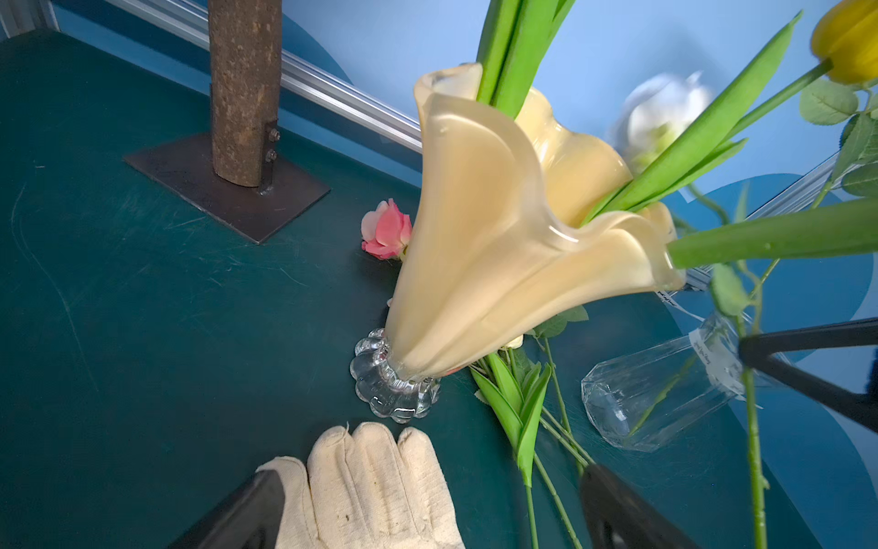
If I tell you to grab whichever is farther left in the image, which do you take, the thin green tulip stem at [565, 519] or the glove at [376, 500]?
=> The glove
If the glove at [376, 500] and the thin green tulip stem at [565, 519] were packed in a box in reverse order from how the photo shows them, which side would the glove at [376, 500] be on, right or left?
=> Right
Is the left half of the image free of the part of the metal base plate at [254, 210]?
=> No
